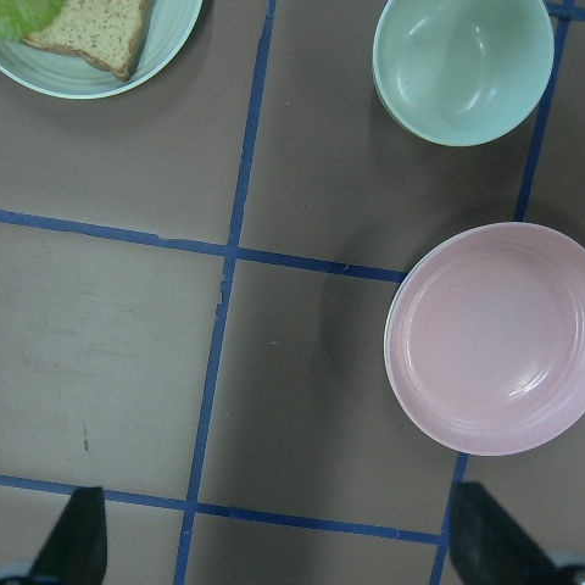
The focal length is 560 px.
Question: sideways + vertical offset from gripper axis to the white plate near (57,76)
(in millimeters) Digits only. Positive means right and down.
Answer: [-154, -204]

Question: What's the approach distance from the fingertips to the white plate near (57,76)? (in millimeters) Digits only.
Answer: 326

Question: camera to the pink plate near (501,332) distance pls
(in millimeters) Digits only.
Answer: 500

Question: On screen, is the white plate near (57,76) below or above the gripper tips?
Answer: above

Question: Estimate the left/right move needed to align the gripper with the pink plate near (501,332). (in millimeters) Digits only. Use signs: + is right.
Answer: 228

